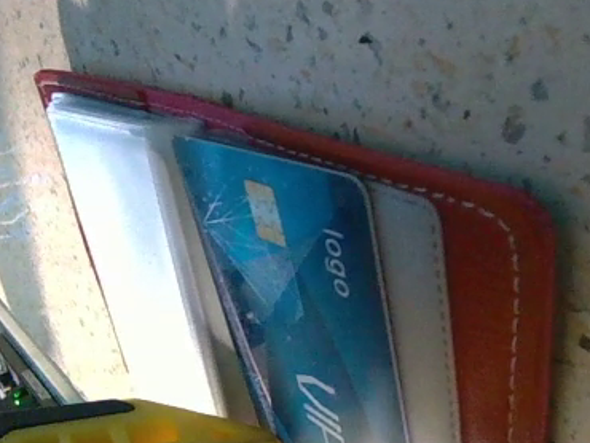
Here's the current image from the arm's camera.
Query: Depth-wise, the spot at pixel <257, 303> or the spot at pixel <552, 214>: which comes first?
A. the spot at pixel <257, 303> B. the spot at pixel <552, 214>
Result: B
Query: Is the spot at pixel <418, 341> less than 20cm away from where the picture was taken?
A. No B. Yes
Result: B
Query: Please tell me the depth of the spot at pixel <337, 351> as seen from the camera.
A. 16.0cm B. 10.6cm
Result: B
